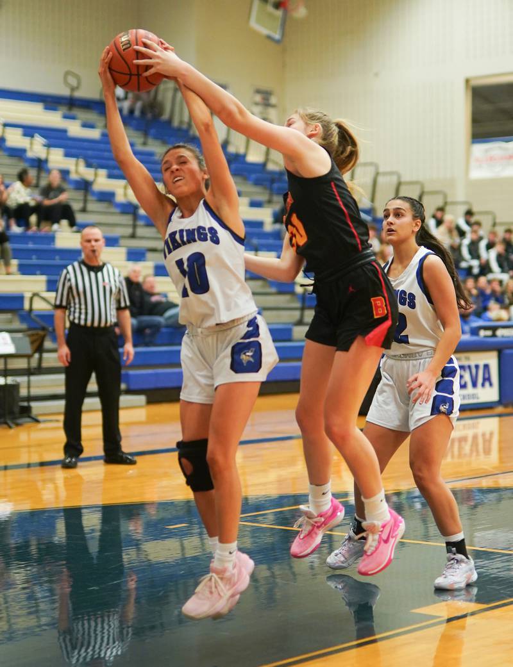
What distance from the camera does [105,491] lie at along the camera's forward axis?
6762 millimetres

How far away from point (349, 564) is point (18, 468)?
404 centimetres

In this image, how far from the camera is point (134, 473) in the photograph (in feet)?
24.6

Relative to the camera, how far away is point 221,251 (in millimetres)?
3645

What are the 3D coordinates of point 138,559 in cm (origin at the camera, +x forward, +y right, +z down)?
(479, -57, 110)

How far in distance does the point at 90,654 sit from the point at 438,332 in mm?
2033

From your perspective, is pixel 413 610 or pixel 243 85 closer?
pixel 413 610

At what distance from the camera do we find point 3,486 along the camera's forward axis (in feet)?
22.9

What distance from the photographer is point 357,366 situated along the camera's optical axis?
387cm

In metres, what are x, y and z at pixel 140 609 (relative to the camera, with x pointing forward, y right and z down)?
(3.93, -0.46, 1.10)

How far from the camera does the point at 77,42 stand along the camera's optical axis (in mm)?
21406

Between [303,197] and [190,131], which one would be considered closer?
[303,197]

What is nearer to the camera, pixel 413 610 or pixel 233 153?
pixel 413 610

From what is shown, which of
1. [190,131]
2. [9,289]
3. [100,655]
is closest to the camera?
[100,655]

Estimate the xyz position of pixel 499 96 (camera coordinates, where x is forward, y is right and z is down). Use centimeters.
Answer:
(2138, 526, -514)

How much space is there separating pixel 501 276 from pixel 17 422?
10.9m

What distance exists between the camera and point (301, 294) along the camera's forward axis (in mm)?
17375

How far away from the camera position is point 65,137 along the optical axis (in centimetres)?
1869

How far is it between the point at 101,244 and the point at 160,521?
3048mm

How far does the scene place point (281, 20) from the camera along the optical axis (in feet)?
74.4

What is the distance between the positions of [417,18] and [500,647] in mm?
19876

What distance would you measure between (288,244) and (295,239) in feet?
0.66

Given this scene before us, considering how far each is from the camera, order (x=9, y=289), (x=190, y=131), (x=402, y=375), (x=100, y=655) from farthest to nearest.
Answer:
1. (x=190, y=131)
2. (x=9, y=289)
3. (x=402, y=375)
4. (x=100, y=655)
